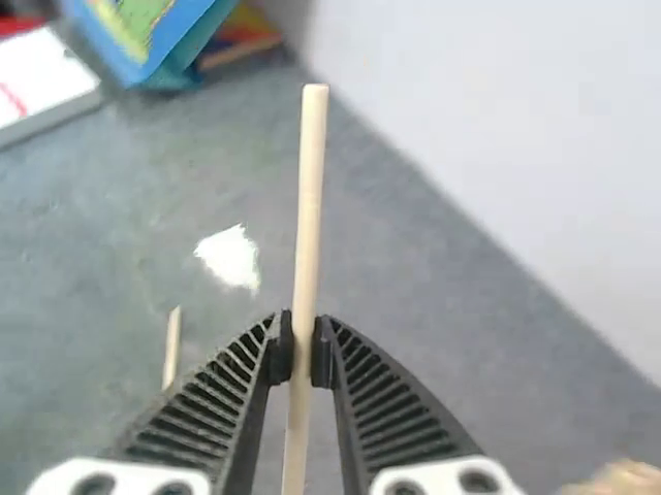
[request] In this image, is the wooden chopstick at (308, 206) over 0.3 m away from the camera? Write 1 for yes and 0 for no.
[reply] 0
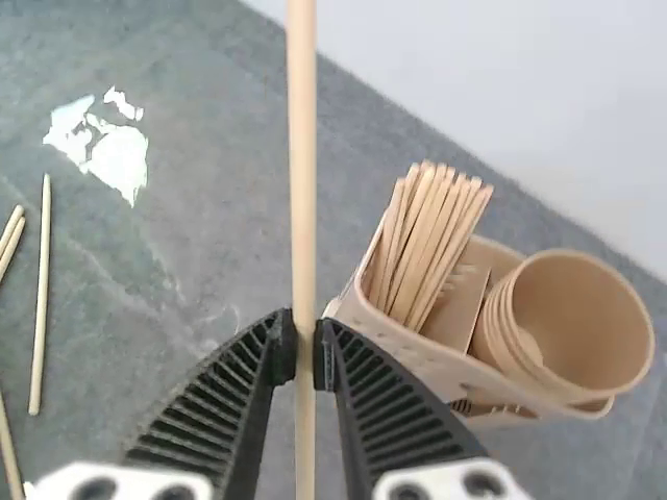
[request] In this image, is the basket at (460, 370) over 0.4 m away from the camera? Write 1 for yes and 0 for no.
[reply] 0
